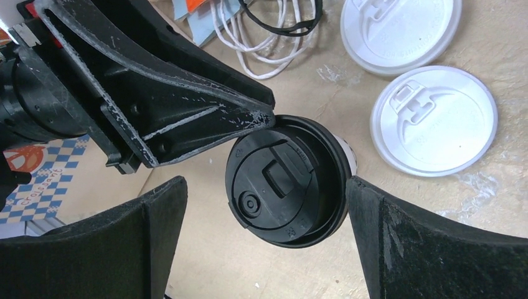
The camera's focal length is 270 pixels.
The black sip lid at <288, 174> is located 1.6 centimeters from the end effector's fingertips.
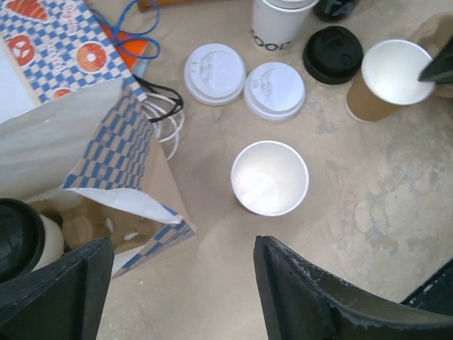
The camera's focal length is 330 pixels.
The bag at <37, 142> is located 18.5 centimeters from the end effector's fingertips.
